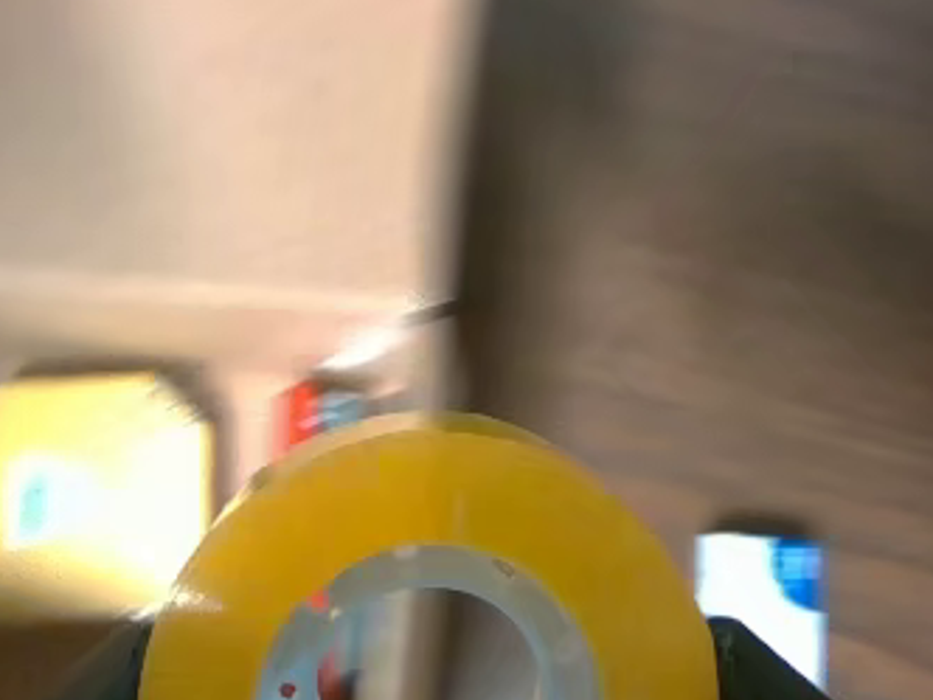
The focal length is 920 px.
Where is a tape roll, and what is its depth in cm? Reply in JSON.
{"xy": [428, 501], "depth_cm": 8.0}
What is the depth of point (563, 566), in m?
0.079
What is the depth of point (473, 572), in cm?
8.0
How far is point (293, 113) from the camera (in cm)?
23.7
